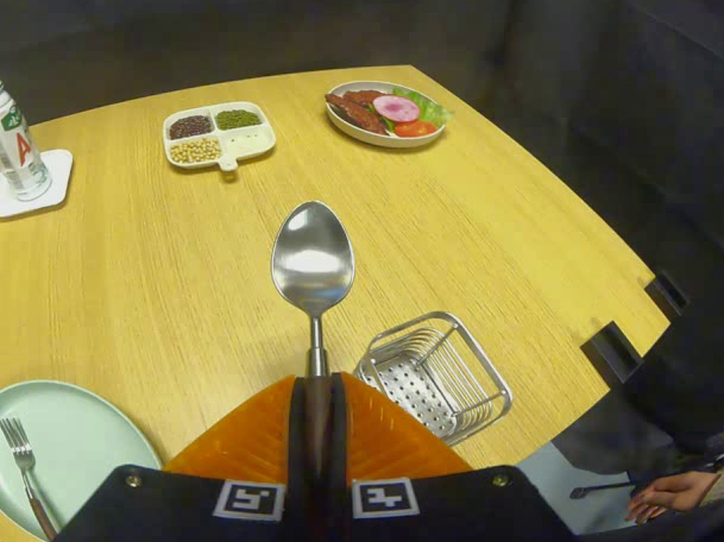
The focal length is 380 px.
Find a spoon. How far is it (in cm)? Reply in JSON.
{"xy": [314, 266], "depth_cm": 17.4}
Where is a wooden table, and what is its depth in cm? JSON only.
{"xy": [504, 225], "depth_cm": 45.3}
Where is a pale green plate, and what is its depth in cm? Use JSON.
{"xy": [76, 433], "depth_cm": 21.6}
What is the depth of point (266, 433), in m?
0.097
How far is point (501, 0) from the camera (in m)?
0.688
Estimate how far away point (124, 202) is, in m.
0.436
